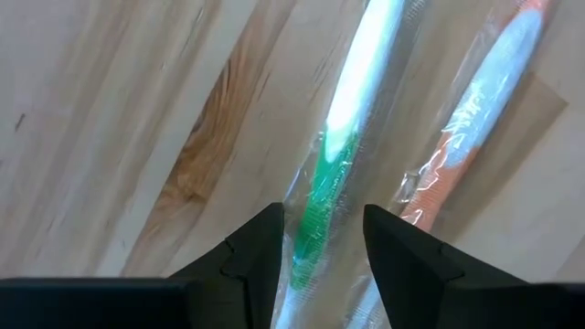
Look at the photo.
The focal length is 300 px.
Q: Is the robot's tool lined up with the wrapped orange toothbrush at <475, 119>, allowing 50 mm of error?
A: No
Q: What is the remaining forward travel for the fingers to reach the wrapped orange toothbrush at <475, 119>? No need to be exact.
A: 2 cm
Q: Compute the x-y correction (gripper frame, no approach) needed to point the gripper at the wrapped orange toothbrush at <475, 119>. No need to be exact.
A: 6 cm to the right / 3 cm up
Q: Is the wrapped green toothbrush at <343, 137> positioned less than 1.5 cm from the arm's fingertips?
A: No
